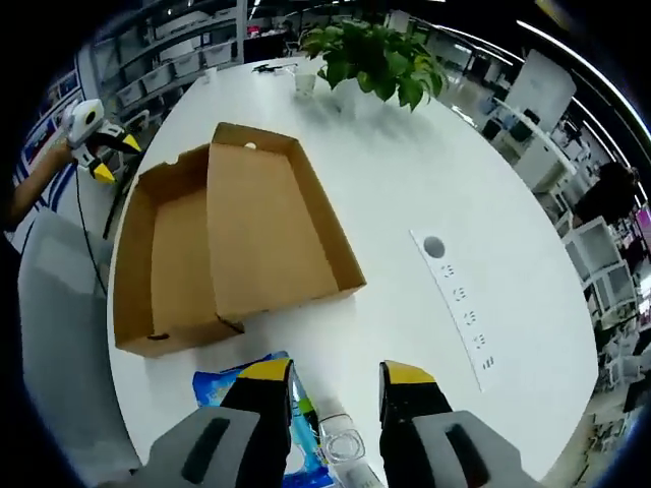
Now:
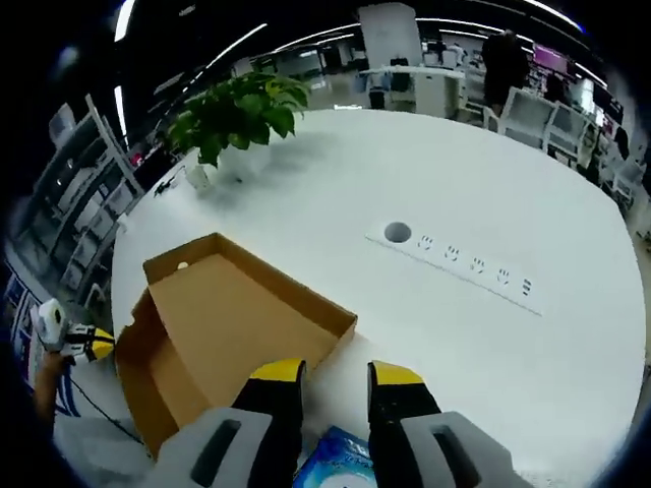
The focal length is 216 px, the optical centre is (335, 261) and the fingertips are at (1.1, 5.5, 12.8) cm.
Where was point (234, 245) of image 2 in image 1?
[306, 161]
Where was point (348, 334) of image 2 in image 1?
[348, 291]
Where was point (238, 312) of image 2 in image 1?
[276, 215]
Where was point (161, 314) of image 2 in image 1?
[210, 173]
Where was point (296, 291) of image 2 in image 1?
[334, 233]
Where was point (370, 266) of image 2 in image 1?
[398, 256]
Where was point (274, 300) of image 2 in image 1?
[309, 226]
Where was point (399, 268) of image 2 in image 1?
[416, 273]
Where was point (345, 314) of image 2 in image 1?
[359, 277]
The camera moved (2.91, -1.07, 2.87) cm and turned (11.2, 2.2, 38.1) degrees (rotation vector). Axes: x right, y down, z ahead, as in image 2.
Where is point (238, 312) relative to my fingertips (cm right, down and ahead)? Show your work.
In image 1: (276, 215)
Lens distortion: too large to triangulate
Estimated depth ≈ 24.5 cm
Right of the camera ≈ -12.1 cm
Down from the camera ≈ 6.4 cm
Offset = (right, down, depth) - fingertips = (-12.1, 6.4, 24.5) - (1.1, 5.5, 12.8) = (-13.2, 0.9, 11.7) cm
Between the fingers? no
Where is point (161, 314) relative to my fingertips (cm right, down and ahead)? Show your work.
In image 1: (210, 173)
Lens distortion: too large to triangulate
Estimated depth ≈ 20.9 cm
Right of the camera ≈ -23.0 cm
Down from the camera ≈ 7.0 cm
Offset = (right, down, depth) - fingertips = (-23.0, 7.0, 20.9) - (1.1, 5.5, 12.8) = (-24.1, 1.5, 8.1) cm
Between the fingers? no
